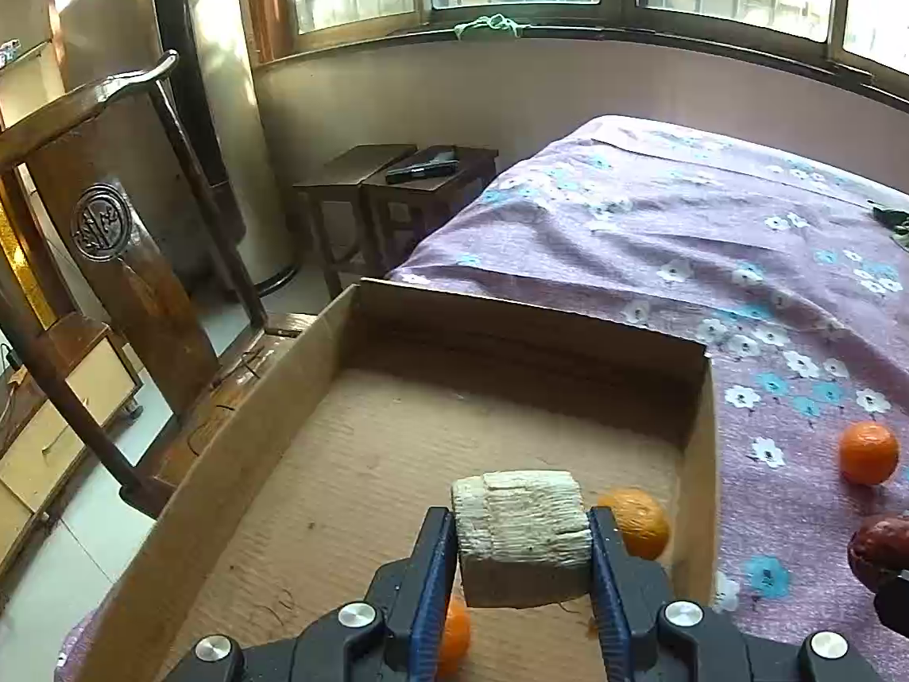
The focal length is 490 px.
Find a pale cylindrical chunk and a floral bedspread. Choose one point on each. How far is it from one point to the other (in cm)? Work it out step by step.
Pale cylindrical chunk: at (522, 529), depth ~ 10.6 cm
Floral bedspread: at (760, 239), depth ~ 40.2 cm
Gap in the image plane ~ 28.4 cm
Depth gap = 40.2 - 10.6 = 29.6 cm
Distance = sqrt(gap in the image plane**2 + depth gap**2) = sqrt(28.4**2 + 29.6**2) = 41.0 cm
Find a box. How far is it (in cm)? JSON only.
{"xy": [331, 366], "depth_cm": 26.2}
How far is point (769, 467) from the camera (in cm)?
23.1
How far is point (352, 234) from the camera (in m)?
1.513
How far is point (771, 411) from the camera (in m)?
0.260
